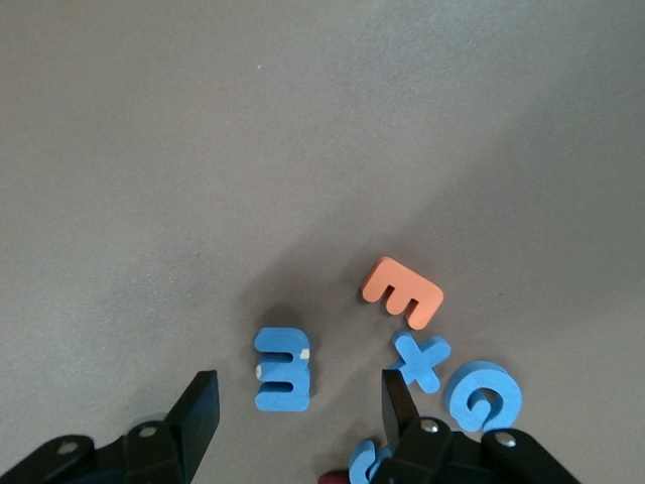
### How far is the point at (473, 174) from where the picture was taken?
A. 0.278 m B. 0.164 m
B

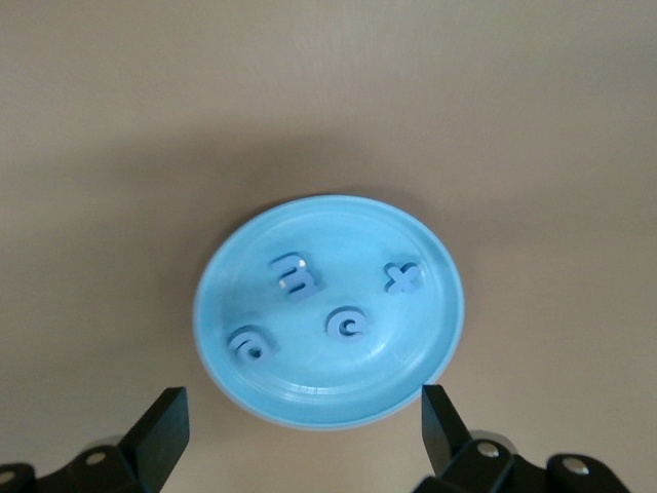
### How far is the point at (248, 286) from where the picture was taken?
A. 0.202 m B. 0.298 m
B

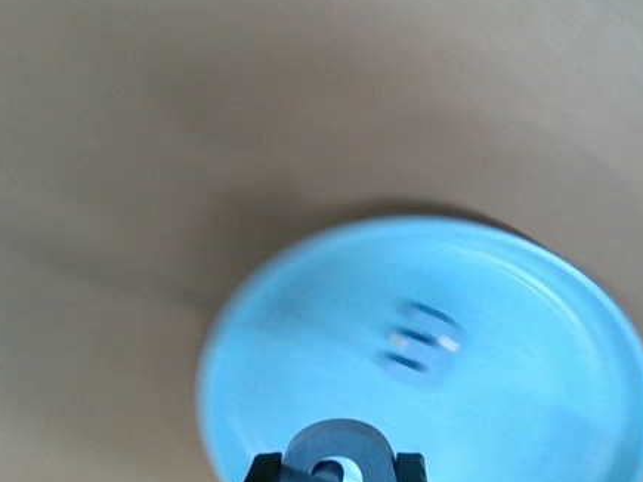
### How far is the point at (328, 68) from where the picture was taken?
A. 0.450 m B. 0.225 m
B

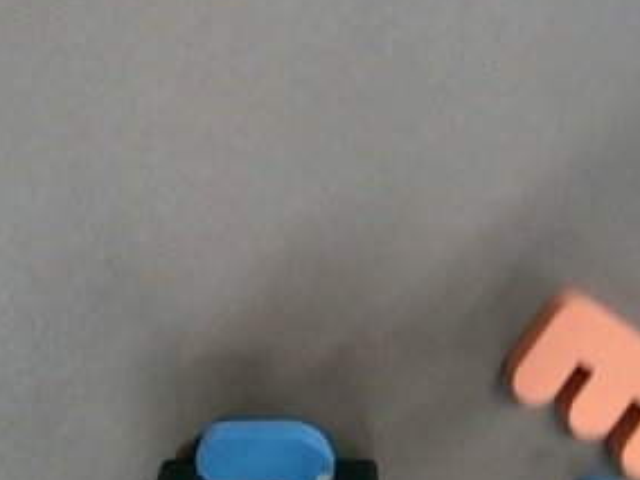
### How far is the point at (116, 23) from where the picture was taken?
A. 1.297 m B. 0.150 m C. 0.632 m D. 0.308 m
B

